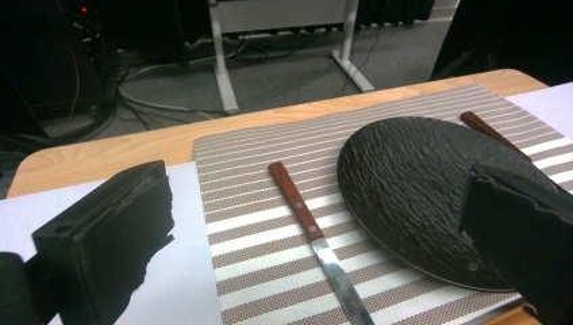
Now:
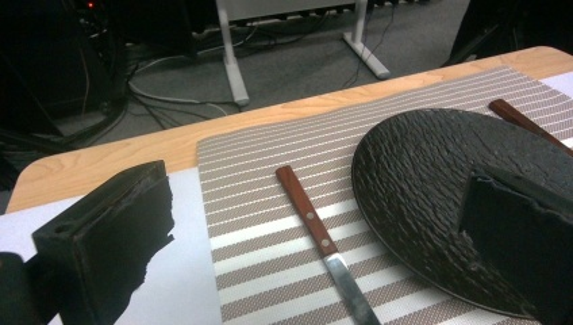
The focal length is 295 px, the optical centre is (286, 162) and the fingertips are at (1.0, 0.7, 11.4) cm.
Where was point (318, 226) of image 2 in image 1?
[306, 215]
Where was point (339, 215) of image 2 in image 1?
[326, 207]
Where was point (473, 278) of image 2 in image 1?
[441, 259]
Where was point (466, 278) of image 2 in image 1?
[436, 259]
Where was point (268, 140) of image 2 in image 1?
[261, 140]
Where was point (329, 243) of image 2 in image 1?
[316, 229]
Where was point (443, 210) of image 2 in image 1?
[418, 204]
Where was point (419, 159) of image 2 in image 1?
[398, 159]
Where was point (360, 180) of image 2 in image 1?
[344, 176]
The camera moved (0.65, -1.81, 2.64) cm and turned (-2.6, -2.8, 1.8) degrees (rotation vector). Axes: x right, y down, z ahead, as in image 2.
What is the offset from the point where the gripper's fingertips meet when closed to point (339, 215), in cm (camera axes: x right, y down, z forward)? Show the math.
Match in image 1: (326, 207)
Lens distortion: small
Without the rotation = (326, 207) rotated by (2.6, 2.8, -1.8) degrees = (342, 192)
Shift in y = 192 - 215 = -23 px
Pixels from centre = 192 - 162 = 30 px
Depth = (focal length * move down - pixels from centre * move ahead) / shift = (295 * (-1.81) - 30 * 2.64) / (-23) = (-533.95 - 79.2) / (-23) = -613.15 / (-23) = 26.7 cm
Right of the camera = (x - centre x) * depth / focal length = (339 - 286) * 26.7 / 295 = 4.8 cm
Down from the camera = (y - centre y) * depth / focal length = (215 - 162) * 26.7 / 295 = 4.8 cm
From the fingertips = (right, down, depth) - fingertips = (4.8, 4.8, 26.7) - (1.0, 0.7, 11.4) = (3.8, 4.1, 15.3) cm
Between the fingers? no
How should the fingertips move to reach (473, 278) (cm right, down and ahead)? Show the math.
Match in image 1: (441, 259)
Lens distortion: small
Without the rotation = (441, 259) rotated by (2.6, 2.8, -1.8) degrees = (460, 242)
Shift in y = 242 - 278 = -36 px
Pixels from centre = 242 - 162 = 80 px
Depth = (focal length * move down - pixels from centre * move ahead) / shift = (295 * (-1.81) - 80 * 2.64) / (-36) = (-533.95 - 211.2) / (-36) = -745.15 / (-36) = 20.7 cm
Right of the camera ≈ 13.3 cm
Down from the camera ≈ 8.2 cm
From the fingertips = (right, down, depth) - fingertips = (13.3, 8.2, 20.7) - (1.0, 0.7, 11.4) = (12.3, 7.5, 9.3) cm
Between the fingers? no
